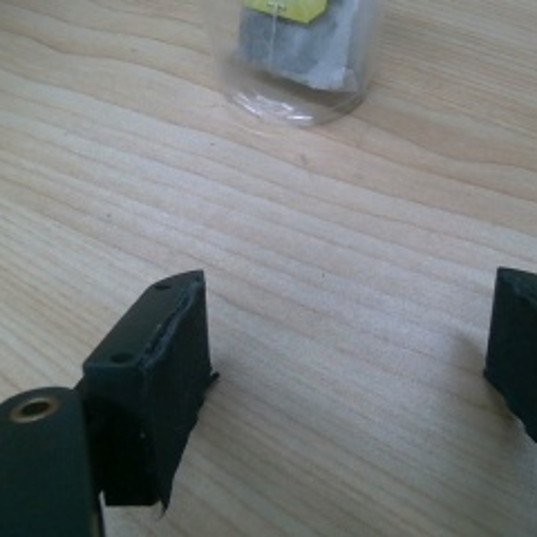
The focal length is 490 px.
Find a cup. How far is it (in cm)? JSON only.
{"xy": [303, 54], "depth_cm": 13.8}
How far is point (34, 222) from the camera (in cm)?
12.6
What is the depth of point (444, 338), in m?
0.110
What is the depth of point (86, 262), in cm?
12.0
